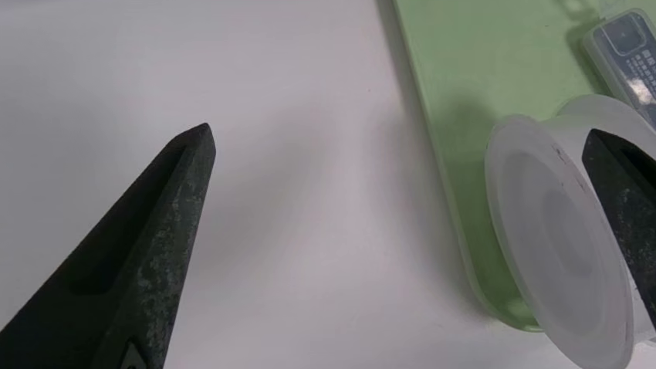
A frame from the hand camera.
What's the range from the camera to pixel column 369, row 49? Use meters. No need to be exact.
It's about 0.26 m away.
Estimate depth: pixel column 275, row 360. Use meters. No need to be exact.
Approximately 0.24 m.
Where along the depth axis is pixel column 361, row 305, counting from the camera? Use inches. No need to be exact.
10 in.
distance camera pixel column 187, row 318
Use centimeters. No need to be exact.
Maybe 25 cm.
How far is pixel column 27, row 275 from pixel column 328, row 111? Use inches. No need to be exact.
I'd say 7 in.
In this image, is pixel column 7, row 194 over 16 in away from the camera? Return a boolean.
False
